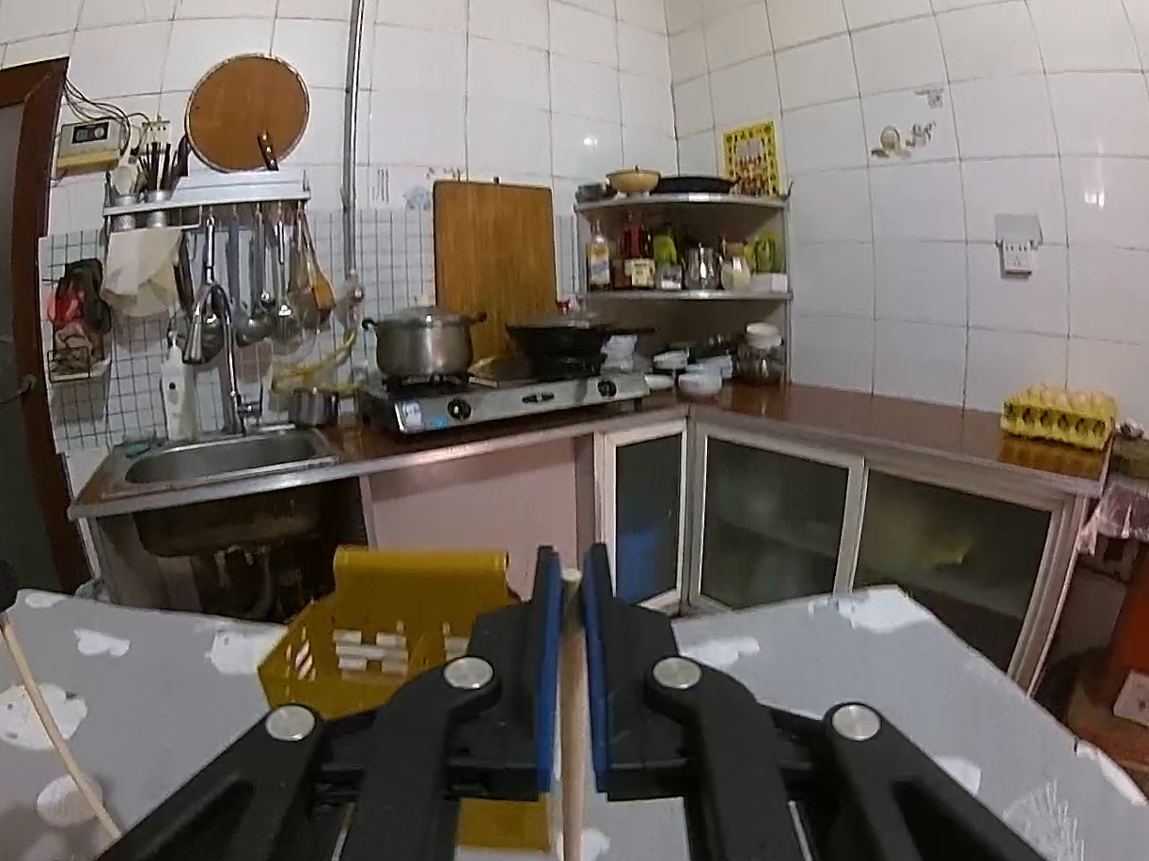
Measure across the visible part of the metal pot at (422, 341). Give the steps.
Physical size ~ 17.0 cm
Edge pixels: (424, 307), (427, 378)
Apparent size = sqrt((427 - 424)**2 + (378 - 307)**2) = 71 px
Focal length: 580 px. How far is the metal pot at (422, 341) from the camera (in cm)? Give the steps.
Distance = focal length * physical size / apparent size = 580 * 17.0 / 71 = 138.9 cm
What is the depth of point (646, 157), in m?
2.149
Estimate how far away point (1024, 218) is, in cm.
117.2
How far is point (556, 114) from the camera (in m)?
1.892
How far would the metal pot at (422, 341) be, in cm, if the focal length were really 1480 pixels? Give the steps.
Distance = focal length * physical size / apparent size = 1480 * 17.0 / 71 = 354.4 cm
